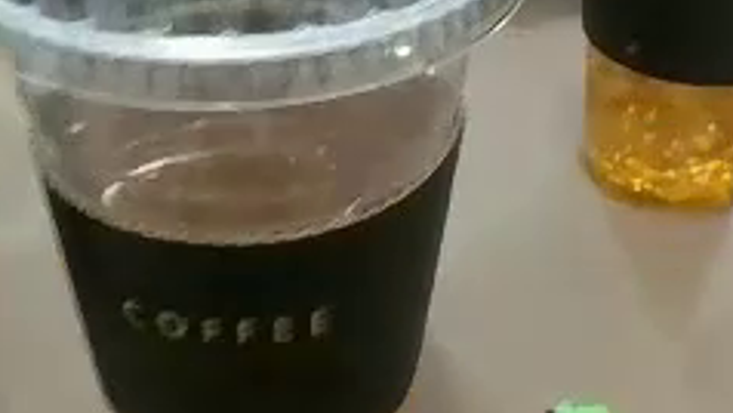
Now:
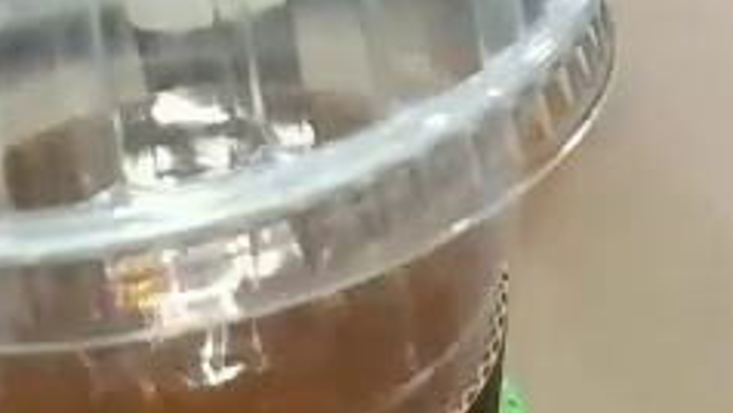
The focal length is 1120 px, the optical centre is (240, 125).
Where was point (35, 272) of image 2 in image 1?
moved
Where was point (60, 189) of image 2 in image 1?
moved
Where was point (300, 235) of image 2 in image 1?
moved
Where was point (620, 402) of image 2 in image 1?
out of view
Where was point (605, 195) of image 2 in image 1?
out of view
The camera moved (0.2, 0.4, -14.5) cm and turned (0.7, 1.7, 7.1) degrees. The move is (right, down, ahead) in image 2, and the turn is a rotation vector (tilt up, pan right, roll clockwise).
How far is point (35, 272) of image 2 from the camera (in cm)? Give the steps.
Same point in image 1: it moved, so can't triangulate
Estimated depth ≈ 7.7 cm
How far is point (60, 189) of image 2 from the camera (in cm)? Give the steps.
Same point in image 1: it moved, so can't triangulate
Estimated depth ≈ 8.0 cm
